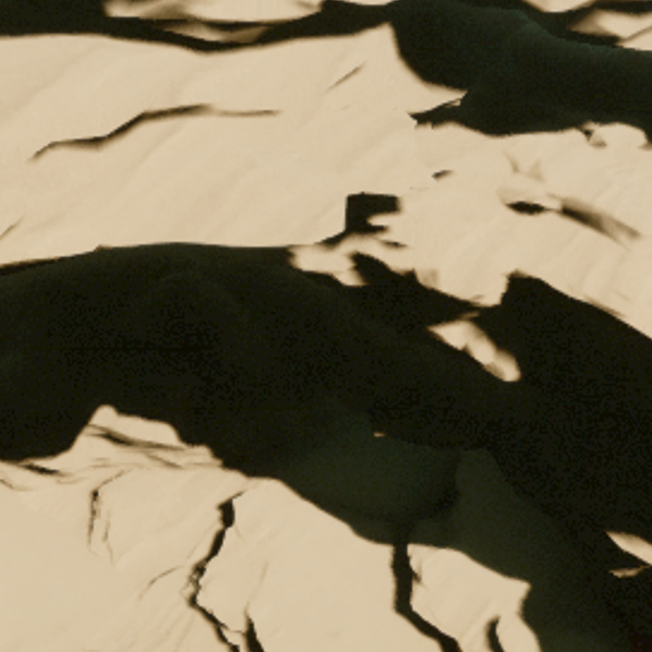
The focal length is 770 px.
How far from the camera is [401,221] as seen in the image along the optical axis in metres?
10.8

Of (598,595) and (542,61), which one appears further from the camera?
(598,595)

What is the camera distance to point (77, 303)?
54.1 feet

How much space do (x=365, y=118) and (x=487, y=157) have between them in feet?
8.40

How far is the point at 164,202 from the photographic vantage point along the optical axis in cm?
934

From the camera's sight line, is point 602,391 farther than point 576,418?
No

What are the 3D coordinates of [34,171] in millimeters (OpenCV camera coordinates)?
(-3249, -1748, 9216)

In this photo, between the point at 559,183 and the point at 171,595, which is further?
the point at 171,595

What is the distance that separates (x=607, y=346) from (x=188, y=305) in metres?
10.4

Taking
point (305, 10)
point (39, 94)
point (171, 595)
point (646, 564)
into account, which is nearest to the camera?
point (39, 94)

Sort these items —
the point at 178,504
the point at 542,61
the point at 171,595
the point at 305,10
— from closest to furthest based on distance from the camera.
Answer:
the point at 305,10 < the point at 542,61 < the point at 171,595 < the point at 178,504

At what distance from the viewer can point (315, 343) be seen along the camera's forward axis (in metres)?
15.6

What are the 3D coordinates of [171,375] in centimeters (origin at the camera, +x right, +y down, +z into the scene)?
(-370, 124, 1950)

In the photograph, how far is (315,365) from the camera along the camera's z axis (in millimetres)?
15856

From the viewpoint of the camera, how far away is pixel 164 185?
9445 mm

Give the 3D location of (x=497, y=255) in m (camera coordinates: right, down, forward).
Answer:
(2.52, -1.01, 10.87)

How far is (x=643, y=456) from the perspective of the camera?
42.8 feet

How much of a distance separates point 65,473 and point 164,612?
4.89 metres

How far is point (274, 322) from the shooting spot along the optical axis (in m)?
15.6

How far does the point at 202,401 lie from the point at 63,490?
4817 millimetres

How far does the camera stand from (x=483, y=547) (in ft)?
58.3

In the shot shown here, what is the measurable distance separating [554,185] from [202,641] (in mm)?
12883

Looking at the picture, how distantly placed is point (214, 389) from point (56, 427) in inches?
158
